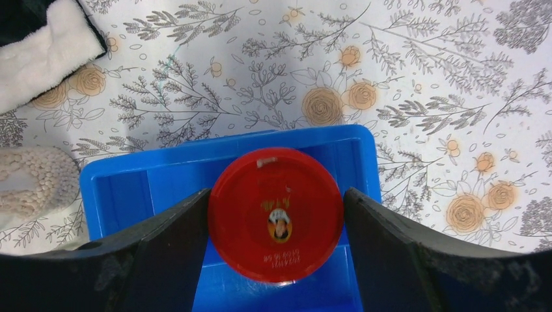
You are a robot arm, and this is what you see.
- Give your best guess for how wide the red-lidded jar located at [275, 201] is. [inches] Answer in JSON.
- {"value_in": 2.5}
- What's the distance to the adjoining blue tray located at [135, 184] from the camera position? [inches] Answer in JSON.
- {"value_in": 9.4}
